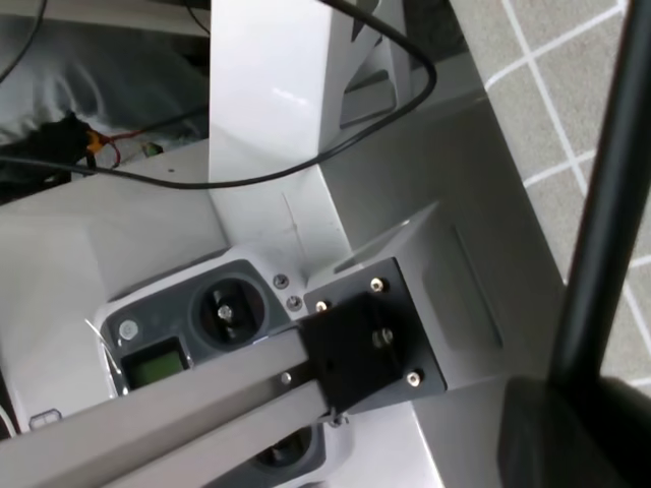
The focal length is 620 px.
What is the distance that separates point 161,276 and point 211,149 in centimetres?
11.8

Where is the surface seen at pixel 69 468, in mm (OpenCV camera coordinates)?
(-77, 65, 197)

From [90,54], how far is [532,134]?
0.97 metres

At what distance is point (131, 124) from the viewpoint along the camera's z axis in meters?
1.08

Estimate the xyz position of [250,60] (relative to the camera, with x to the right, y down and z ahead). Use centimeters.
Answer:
(-4.4, -13.9, 42.7)

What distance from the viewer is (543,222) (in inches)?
11.32

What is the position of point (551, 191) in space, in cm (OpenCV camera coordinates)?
(10.7, -3.2, 28.0)

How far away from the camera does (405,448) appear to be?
47.6 cm

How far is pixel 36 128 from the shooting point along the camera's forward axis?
1.14 m

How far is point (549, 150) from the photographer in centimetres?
27.6

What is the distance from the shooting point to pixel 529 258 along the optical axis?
55.9cm

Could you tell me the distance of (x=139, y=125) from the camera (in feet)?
3.57

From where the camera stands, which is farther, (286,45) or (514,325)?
(514,325)

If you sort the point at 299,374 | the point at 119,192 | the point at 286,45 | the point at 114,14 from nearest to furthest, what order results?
the point at 299,374
the point at 286,45
the point at 119,192
the point at 114,14

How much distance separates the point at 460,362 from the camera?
0.36 metres

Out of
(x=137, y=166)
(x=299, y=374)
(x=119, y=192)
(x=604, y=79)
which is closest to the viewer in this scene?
(x=604, y=79)

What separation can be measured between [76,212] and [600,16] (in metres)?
0.41

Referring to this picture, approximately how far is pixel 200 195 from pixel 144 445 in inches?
13.97

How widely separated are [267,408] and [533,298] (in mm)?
362

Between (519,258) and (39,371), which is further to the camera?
(519,258)

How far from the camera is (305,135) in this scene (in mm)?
455

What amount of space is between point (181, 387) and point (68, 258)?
0.32 metres

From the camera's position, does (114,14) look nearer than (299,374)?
No
